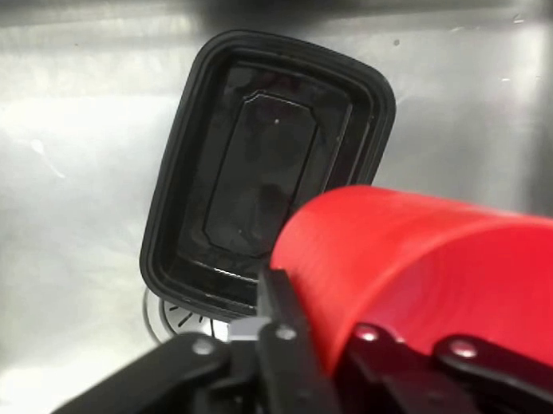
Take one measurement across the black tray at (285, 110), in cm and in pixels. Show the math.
Real size ≈ 22.7 cm
Opposite edges: (217, 318), (308, 44)
Size in the image = √((308 - 217)² + (318 - 44)²) = 289 px
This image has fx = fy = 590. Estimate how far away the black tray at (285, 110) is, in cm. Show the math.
Depth = focal length × real size / size in the image = 590 × 22.7 / 289 = 46.3 cm
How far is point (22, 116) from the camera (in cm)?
50.0
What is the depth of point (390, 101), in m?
0.415
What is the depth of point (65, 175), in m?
0.514
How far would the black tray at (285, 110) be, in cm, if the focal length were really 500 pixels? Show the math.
Depth = focal length × real size / size in the image = 500 × 22.7 / 289 = 39.3 cm
